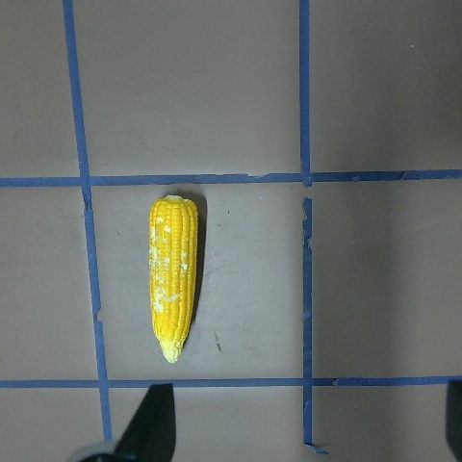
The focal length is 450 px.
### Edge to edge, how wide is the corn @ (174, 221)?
Roughly 1.8 in.

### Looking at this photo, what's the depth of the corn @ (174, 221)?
Roughly 17.5 in.

